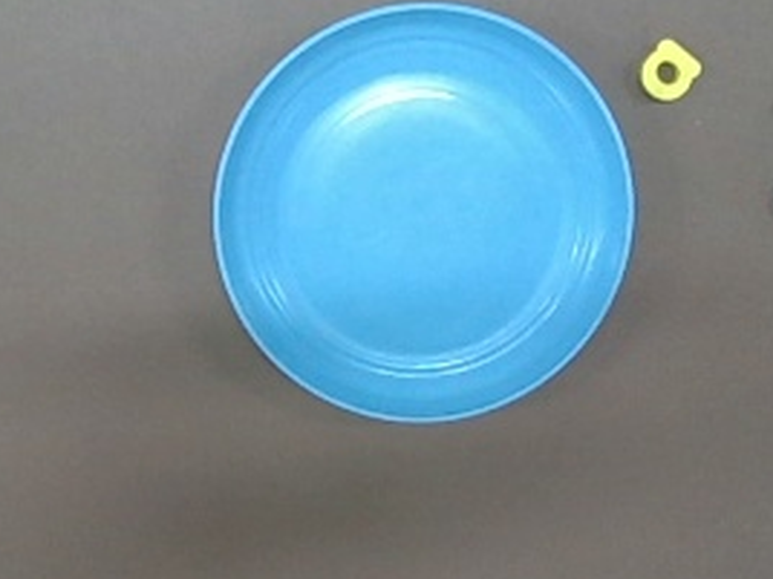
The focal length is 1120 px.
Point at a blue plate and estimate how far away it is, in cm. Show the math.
Location: (422, 214)
Edge pixels: (274, 362), (573, 63)
Apparent size = sqrt((573 - 274)^2 + (362 - 63)^2) = 423 px
Real size: about 19.8 cm
Depth = focal length * real size / apparent size = 1120 * 19.8 / 423 = 52.4 cm
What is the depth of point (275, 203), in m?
0.537
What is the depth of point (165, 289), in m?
0.557
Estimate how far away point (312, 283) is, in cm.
54.9
